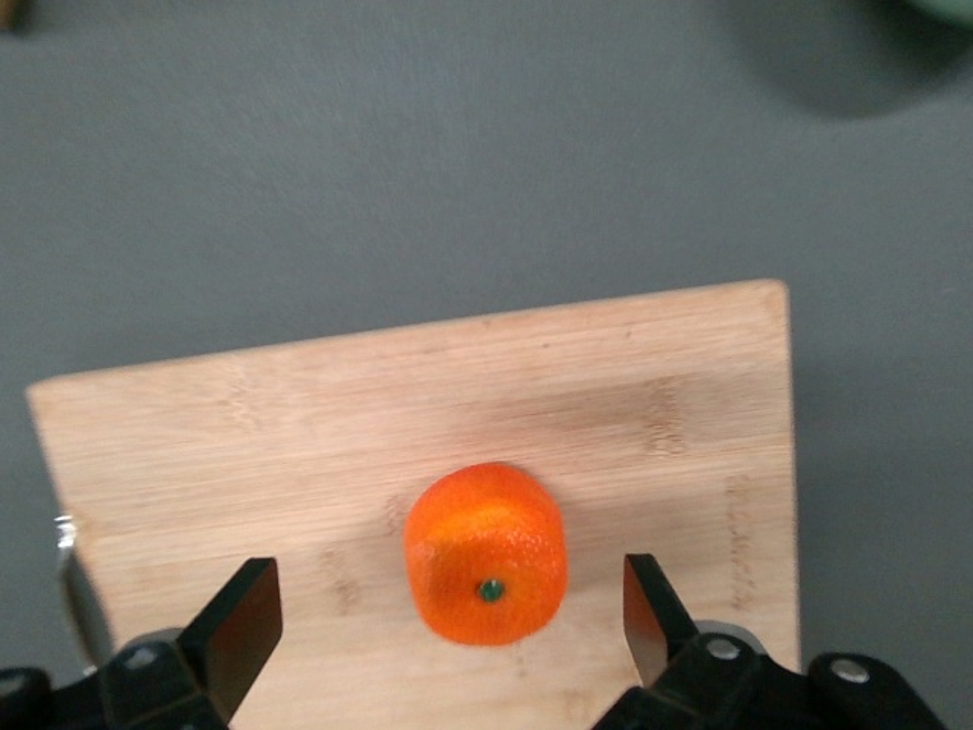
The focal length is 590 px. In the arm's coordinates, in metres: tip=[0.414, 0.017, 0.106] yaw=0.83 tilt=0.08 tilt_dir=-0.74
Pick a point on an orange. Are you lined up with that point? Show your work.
Orange: pixel (484, 531)
Going straight down, the gripper lands at: (463, 511)
Gap right in the image ≈ 0.008 m
Gap up in the image ≈ -0.005 m
Image right, in the arm's axes = (cos(yaw), sin(yaw)) = (cos(0.83), sin(0.83)) = (0.675, 0.738)
Image up, in the arm's axes = (-sin(yaw), cos(yaw)) = (-0.738, 0.675)
Move = gap right × image right + gap up × image up = 0.008 × (0.675, 0.738) + (-0.005) × (-0.738, 0.675) = (0.009, 0.003) m
Target = tip + move = (0.414, 0.017) + (0.009, 0.003) = (0.423, 0.020) m
Distance to move = √(0.009² + 0.003²) = 0.009 m
Lined up (within 0.02 m)? 0.009 < 0.02, so yes
